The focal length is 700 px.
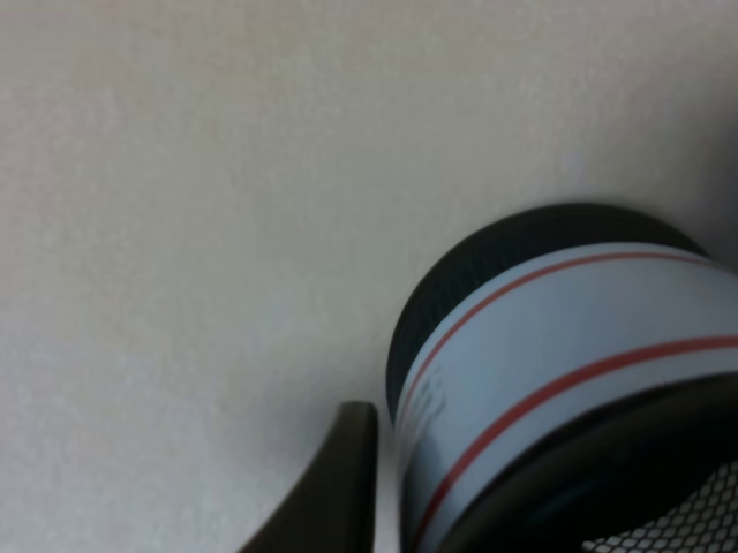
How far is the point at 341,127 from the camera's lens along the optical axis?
0.174 meters

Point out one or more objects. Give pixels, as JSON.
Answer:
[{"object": "cup", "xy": [575, 346]}]

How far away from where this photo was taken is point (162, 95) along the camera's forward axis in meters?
0.175

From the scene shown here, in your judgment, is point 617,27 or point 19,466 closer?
point 617,27

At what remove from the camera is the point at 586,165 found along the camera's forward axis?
0.172m

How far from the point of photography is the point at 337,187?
0.583ft

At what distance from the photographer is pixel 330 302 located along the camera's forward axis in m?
0.185

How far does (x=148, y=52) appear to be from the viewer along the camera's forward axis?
0.173 meters

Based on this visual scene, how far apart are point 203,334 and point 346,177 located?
0.191 ft

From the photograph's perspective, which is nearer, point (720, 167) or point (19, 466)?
point (720, 167)

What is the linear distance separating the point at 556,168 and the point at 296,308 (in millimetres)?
75

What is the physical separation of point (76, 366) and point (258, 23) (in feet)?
0.345

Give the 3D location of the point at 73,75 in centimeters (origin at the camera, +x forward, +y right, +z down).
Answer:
(17.6, -7.3, -4.9)

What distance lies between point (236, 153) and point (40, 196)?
0.053m

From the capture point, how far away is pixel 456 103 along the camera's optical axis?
17.1 cm

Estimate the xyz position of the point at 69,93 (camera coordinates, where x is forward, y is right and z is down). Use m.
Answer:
(0.177, -0.074, -0.045)

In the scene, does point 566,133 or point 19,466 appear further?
point 19,466

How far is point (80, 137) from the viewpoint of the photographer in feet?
0.588
